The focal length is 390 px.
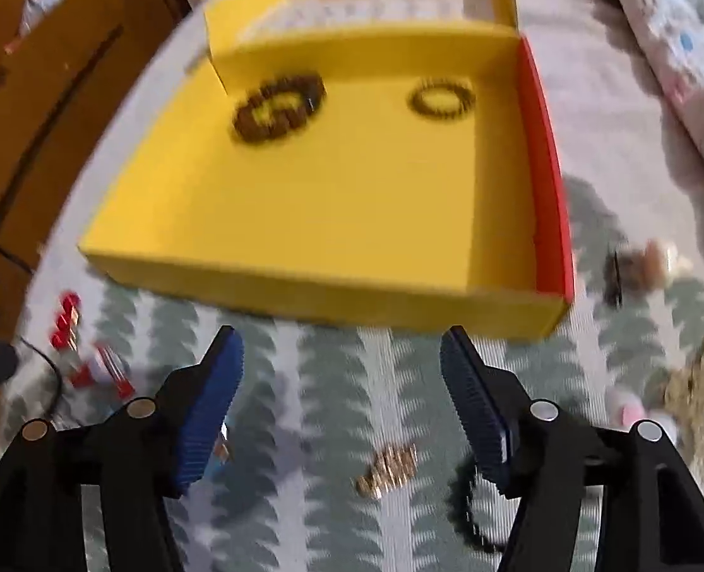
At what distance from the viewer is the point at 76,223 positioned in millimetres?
352

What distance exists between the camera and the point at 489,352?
212 millimetres

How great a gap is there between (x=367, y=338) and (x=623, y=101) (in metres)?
0.32

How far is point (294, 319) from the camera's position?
0.858 ft

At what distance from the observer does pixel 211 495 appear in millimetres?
221

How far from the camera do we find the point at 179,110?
1.078 feet

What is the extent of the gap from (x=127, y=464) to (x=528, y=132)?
1.002 ft

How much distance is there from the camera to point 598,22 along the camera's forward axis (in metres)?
0.31

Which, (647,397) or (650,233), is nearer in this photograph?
(647,397)

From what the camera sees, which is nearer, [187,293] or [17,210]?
[187,293]

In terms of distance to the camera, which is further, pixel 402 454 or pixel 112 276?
pixel 112 276

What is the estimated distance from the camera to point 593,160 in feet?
0.84

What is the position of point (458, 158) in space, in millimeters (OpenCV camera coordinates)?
(80, -93, 273)

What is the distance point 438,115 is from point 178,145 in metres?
0.25

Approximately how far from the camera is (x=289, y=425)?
0.23m

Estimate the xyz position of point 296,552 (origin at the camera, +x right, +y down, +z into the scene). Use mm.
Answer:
(-32, 165, 198)

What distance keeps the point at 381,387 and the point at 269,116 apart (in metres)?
0.26
